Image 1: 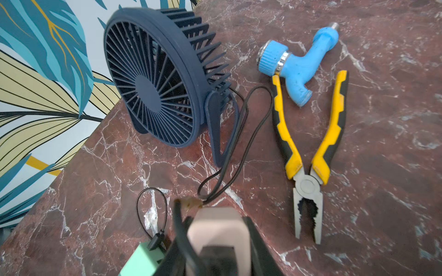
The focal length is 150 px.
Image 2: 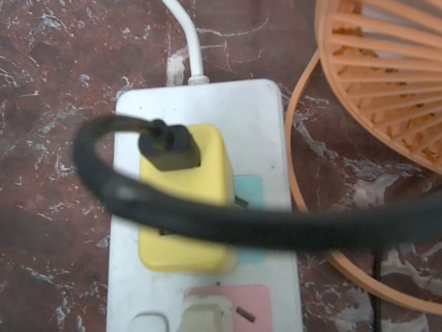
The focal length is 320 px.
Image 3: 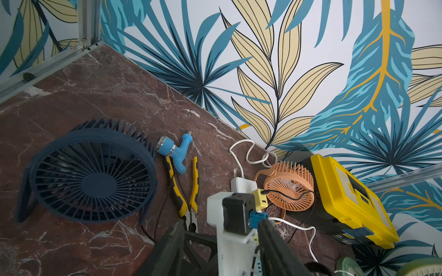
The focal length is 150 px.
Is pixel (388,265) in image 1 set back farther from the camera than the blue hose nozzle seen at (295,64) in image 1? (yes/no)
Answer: no
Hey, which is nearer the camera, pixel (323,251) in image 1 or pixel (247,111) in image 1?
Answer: pixel (323,251) in image 1
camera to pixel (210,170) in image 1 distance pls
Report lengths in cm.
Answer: 20.4 cm
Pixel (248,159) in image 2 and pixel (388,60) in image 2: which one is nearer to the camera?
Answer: pixel (388,60) in image 2
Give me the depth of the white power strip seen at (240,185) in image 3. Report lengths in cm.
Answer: 41.5 cm
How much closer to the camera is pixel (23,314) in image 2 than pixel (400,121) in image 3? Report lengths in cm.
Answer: 34.3 cm
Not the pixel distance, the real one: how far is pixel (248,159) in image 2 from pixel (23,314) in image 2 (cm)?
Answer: 13.6 cm
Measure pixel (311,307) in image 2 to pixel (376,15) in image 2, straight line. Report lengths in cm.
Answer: 11.6 cm
